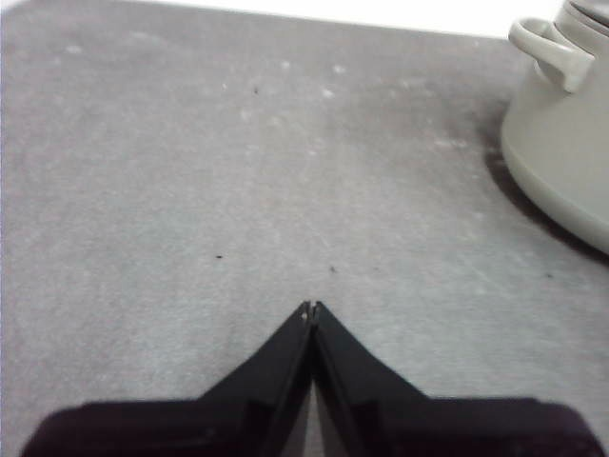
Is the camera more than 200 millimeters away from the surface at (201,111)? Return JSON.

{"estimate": true}

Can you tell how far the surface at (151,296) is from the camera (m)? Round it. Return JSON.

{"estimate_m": 0.25}

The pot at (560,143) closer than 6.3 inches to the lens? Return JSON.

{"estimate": false}

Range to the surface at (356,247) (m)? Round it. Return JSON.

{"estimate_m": 0.30}

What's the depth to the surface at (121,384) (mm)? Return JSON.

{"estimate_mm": 209}

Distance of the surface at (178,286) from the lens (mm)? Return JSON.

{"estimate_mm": 255}

